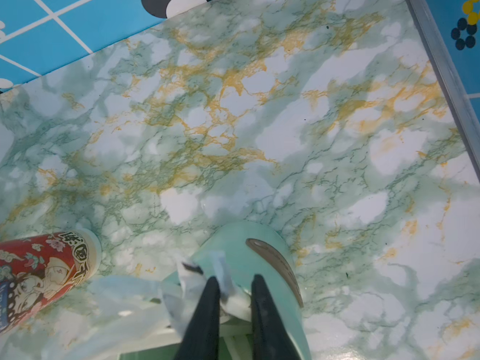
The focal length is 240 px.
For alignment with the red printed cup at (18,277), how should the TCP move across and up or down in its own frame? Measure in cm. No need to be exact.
left 17 centimeters; down 9 centimeters

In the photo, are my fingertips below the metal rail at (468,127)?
yes

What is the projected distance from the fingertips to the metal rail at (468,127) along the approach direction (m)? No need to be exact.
0.19 meters

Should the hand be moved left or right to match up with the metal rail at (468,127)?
right

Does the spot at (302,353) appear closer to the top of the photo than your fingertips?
no

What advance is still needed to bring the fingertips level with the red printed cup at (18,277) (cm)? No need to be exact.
7 centimeters

